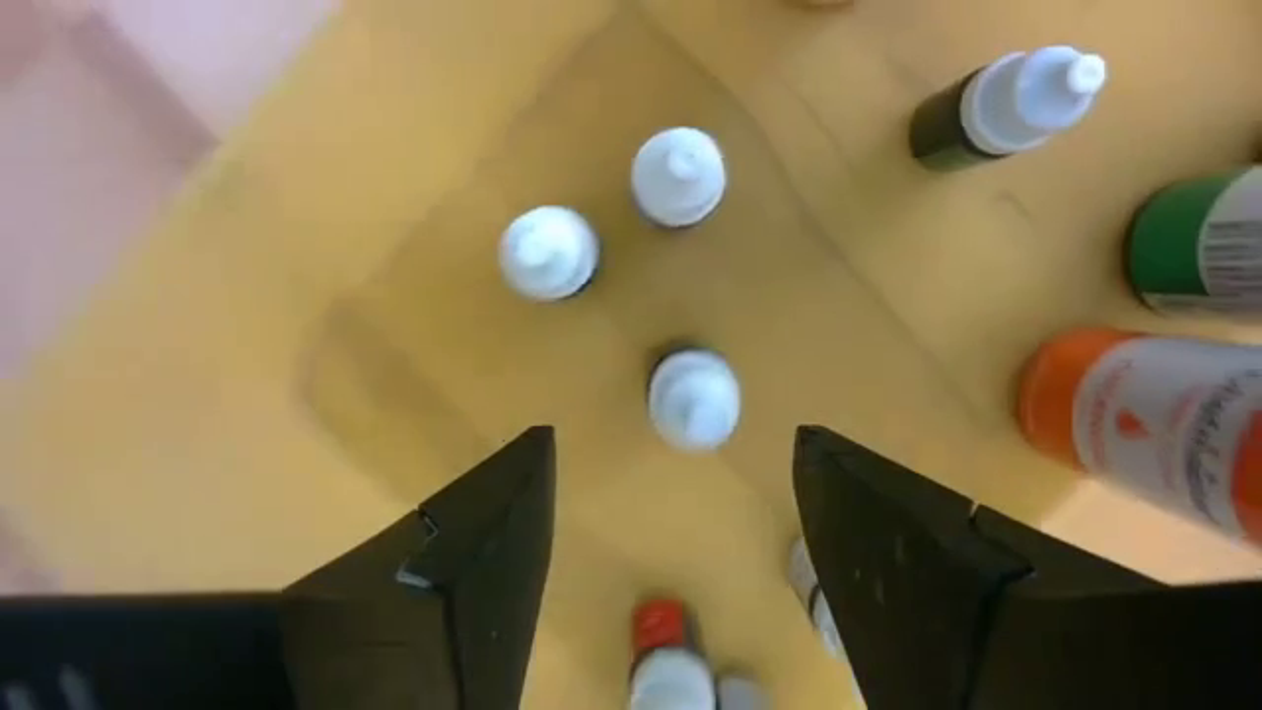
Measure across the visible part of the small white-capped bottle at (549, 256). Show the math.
Physical size ≈ 1.7 cm
Edges: (549, 206), (549, 300)
Size in the image = 300 - 206 = 94 px
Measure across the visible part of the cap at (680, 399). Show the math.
Physical size ≈ 1.7 cm
Edges: (649, 399), (738, 399)
Size in the image = 738 - 649 = 89 px
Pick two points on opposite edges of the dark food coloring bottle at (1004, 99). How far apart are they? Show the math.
Physical size ≈ 1.7 cm
Edges: (988, 67), (1029, 148)
Size in the image = √((1029 - 988)² + (148 - 67)²) = 91 px
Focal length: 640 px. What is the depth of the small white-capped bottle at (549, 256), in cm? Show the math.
Depth = focal length · physical size / size in the image = 640 · 1.7 / 94 = 11.6 cm
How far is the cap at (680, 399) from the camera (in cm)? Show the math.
Depth = focal length · physical size / size in the image = 640 · 1.7 / 89 = 12.2 cm
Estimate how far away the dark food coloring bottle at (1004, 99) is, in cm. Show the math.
Depth = focal length · physical size / size in the image = 640 · 1.7 / 91 = 12.0 cm
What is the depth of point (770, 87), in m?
0.152
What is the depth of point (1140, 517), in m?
0.164
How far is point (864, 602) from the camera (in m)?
0.086
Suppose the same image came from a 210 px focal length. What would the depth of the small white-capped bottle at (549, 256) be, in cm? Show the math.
Depth = focal length · physical size / size in the image = 210 · 1.7 / 94 = 3.8 cm
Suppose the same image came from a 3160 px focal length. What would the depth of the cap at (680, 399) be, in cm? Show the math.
Depth = focal length · physical size / size in the image = 3160 · 1.7 / 89 = 60.4 cm
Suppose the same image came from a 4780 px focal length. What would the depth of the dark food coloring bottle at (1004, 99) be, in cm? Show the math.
Depth = focal length · physical size / size in the image = 4780 · 1.7 / 91 = 89.3 cm
